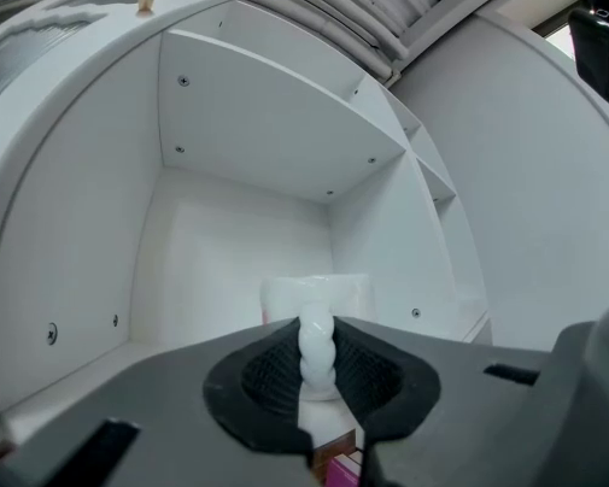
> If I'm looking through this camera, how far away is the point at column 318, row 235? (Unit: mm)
That's 428 millimetres.
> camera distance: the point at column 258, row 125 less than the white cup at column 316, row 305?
No
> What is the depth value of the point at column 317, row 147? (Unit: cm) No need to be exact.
28 centimetres.
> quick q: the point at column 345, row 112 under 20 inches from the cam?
Yes
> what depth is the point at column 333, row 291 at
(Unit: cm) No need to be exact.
I'd estimate 12 centimetres.
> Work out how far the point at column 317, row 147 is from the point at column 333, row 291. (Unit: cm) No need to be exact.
Straight line: 25 centimetres.
